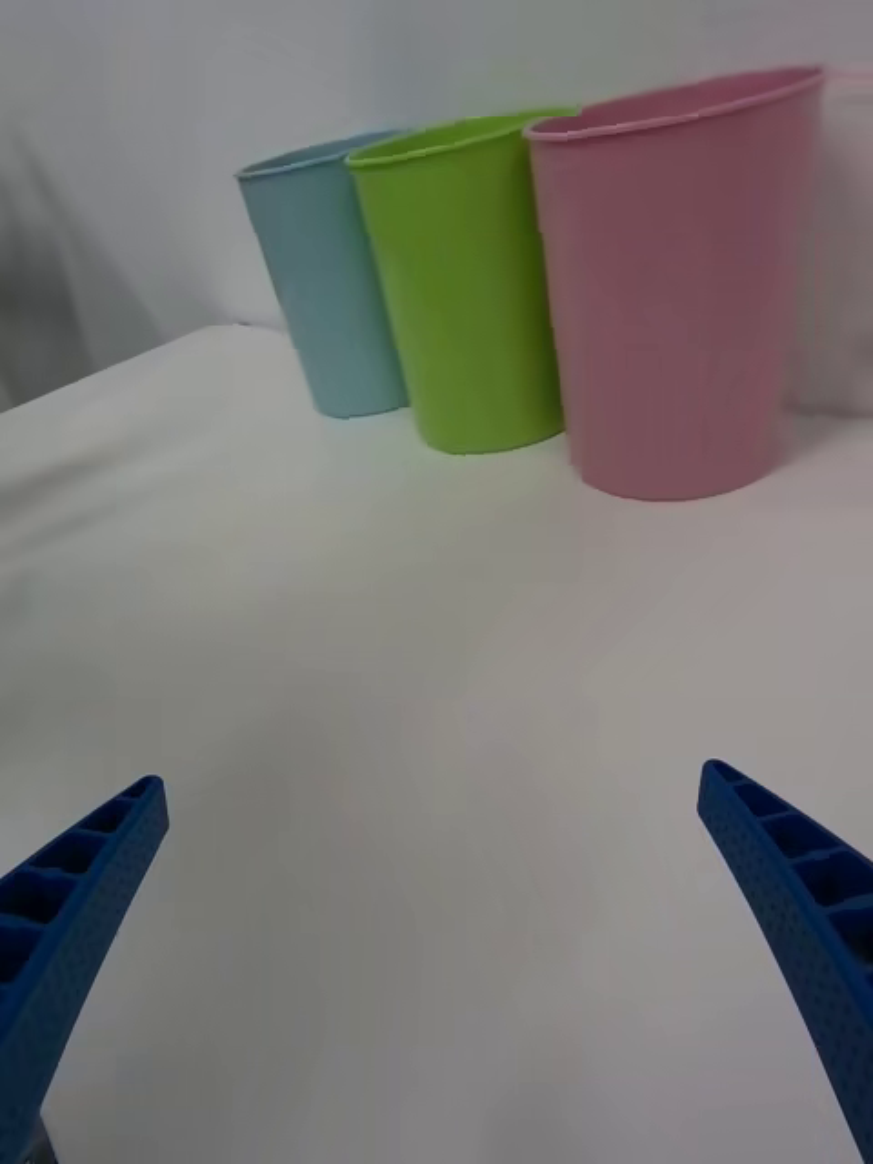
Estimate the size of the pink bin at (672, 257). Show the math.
Real size ≈ 26.1 cm
Edge pixels: (672, 89), (728, 489)
Apparent size = sqrt((728 - 672)^2 + (489 - 89)^2) = 404 px
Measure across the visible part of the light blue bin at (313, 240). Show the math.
Real size ≈ 26.6 cm
Edge pixels: (311, 146), (372, 414)
Apparent size = sqrt((372 - 311)^2 + (414 - 146)^2) = 275 px
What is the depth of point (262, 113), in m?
0.790
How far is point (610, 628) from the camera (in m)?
0.388
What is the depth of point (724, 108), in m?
0.334
